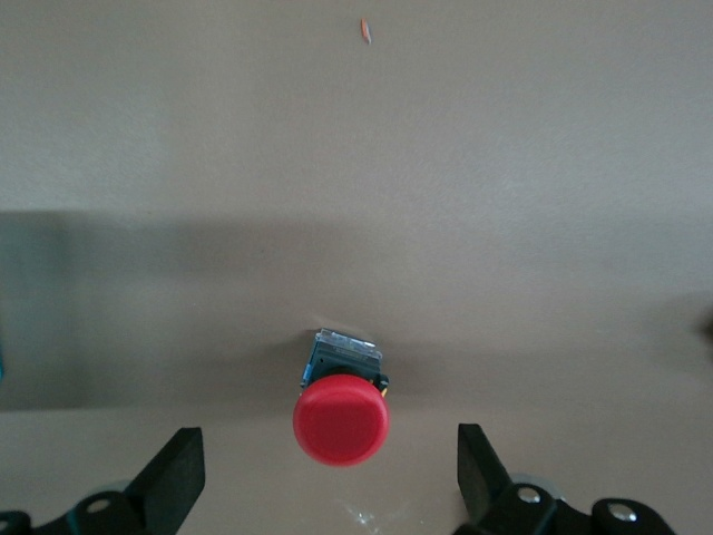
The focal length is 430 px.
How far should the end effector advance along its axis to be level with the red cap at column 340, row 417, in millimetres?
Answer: ~9 mm
